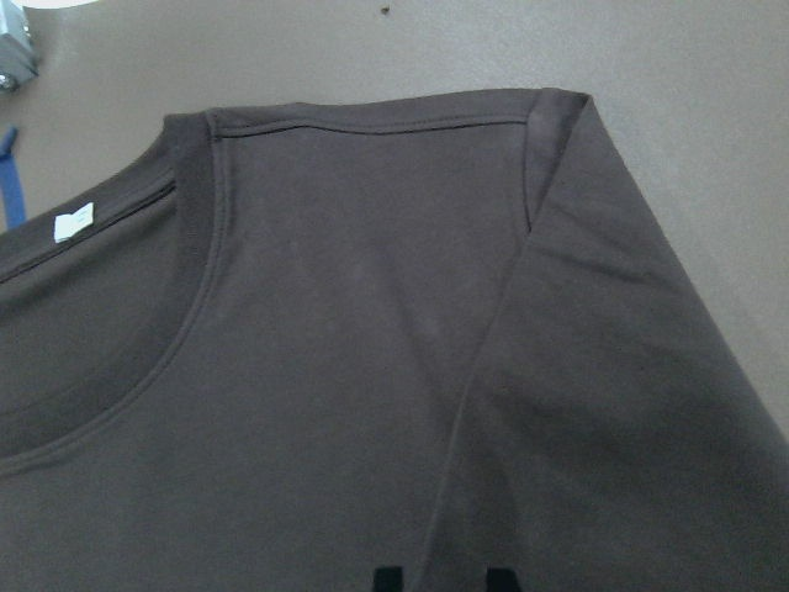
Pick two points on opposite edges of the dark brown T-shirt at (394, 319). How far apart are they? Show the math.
Actual size ≈ 17.2 cm
Edges: (394, 100), (394, 566)
Size in the image = 566 − 100 = 466 px
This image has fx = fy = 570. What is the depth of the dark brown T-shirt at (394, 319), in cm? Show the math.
Distance = focal length × actual size / size in the image = 570 × 17.2 / 466 = 21.0 cm
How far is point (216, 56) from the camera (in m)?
0.255
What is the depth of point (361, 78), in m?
0.236
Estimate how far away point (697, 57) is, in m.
0.208
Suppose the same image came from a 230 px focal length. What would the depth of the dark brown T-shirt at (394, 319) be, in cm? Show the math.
Distance = focal length × actual size / size in the image = 230 × 17.2 / 466 = 8.5 cm
